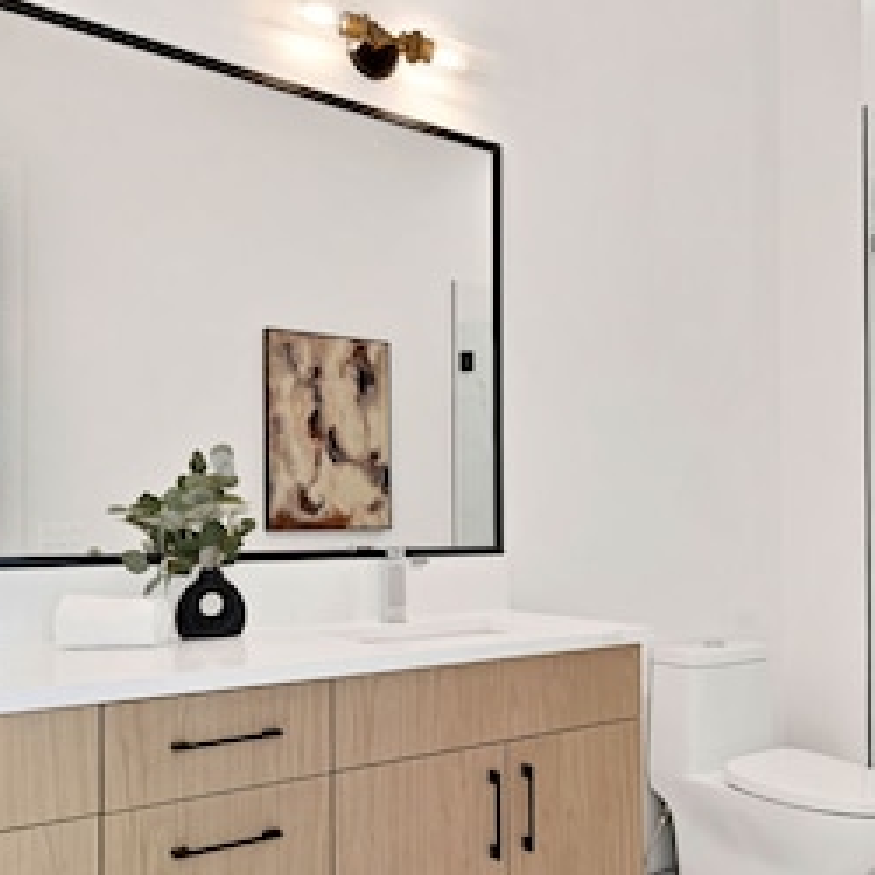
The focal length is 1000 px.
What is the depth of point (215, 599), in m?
1.80
